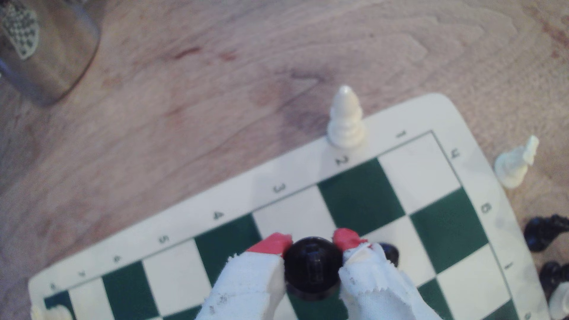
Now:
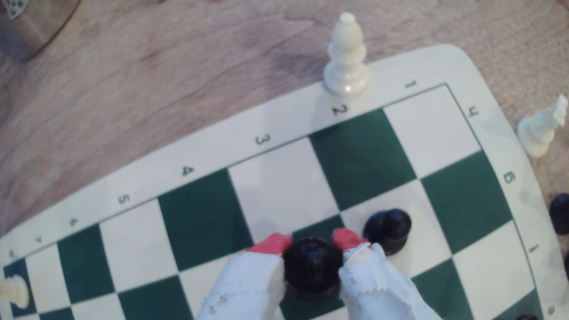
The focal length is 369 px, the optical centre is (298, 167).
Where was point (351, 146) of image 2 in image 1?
[352, 191]
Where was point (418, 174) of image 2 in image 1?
[406, 211]
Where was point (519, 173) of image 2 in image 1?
[495, 203]
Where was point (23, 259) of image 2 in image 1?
[66, 291]
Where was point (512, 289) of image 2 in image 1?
[489, 300]
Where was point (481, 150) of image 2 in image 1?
[461, 187]
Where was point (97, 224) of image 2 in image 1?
[140, 261]
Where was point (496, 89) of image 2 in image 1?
[476, 131]
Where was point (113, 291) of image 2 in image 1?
[157, 315]
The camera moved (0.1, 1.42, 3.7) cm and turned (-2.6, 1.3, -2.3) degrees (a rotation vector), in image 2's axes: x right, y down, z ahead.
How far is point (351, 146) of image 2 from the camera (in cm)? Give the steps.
In image 1: (352, 191)
Lens distortion: small
Without the rotation = (352, 191) rotated by (2.6, -1.3, 2.3) degrees = (343, 176)
Parallax in y = 176 - 146 = 30 px
Pixels from centre = 176 - 167 = 9 px
Depth = (focal length · move down - pixels from centre · move ahead) / parallax = (369 · 1.42 - 9 · 3.7) / 30 = (523.98 - 33.3) / 30 = 490.68 / 30 = 16.4 cm
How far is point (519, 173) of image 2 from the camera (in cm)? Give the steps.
In image 1: (495, 203)
Lens distortion: too large to triangulate
Estimated depth ≈ 14.7 cm
